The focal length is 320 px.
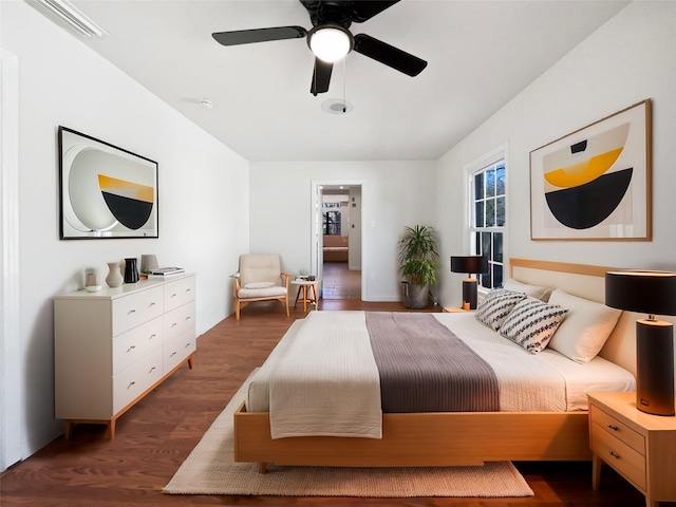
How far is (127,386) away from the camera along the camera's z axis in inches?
82.0

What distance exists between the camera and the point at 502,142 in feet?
10.9

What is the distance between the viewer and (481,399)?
1.64 metres

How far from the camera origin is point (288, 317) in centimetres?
487

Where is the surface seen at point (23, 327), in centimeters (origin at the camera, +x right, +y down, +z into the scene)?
(-181, 43, 182)

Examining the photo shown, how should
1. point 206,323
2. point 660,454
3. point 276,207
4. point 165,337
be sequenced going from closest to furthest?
point 660,454 → point 165,337 → point 206,323 → point 276,207

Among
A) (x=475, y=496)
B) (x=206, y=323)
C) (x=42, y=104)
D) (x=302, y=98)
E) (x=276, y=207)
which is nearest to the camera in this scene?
(x=475, y=496)

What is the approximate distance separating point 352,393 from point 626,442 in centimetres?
122

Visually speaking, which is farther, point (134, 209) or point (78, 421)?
point (134, 209)

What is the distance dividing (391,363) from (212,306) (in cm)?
335

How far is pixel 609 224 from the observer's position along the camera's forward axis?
1.98 metres

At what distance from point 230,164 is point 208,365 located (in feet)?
10.4

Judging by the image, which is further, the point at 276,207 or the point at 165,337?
the point at 276,207

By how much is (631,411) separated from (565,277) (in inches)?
45.5

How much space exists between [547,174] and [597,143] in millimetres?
510

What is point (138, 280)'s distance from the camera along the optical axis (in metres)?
2.59

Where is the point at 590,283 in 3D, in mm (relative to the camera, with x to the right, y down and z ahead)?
(1701, 202, 2131)

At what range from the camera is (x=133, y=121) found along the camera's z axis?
2.75 metres

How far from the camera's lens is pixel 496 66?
250 centimetres

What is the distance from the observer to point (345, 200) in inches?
496

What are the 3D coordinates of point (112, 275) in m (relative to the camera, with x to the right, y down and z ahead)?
(-1.61, 0.15, 2.26)

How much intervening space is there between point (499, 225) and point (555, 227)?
1134mm

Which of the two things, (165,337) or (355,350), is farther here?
(165,337)
